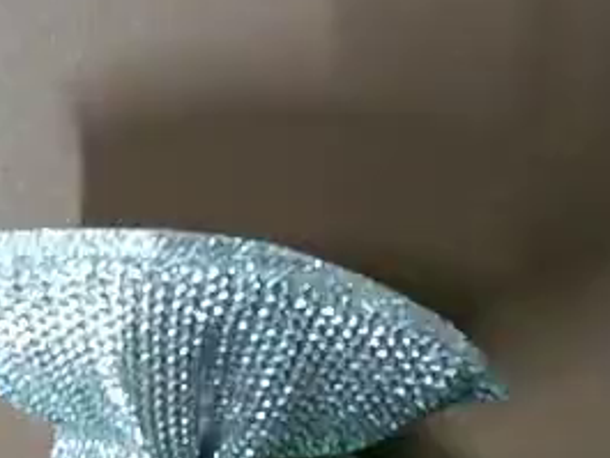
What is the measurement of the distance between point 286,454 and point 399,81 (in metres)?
0.059

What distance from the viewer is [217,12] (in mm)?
129

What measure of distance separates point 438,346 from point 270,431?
0.027 metres

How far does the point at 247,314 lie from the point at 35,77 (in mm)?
51

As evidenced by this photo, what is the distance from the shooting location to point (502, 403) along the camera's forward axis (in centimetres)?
17.2

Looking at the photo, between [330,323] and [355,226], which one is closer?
[330,323]

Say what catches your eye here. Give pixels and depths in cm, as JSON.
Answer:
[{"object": "silver sponge cloth", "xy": [183, 346], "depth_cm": 12.5}]

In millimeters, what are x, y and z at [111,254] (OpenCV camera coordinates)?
(-27, 3, 122)

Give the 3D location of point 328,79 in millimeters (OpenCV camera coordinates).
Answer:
(3, -23, 135)

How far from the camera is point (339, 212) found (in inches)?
5.86

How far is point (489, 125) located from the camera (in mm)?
139

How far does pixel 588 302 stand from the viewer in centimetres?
15.9

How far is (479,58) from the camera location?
133mm

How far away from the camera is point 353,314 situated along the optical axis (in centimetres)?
12.5

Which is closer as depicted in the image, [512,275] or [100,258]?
[100,258]

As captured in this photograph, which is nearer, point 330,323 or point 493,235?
point 330,323

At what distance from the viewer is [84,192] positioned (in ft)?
0.483

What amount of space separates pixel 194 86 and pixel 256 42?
0.012 m
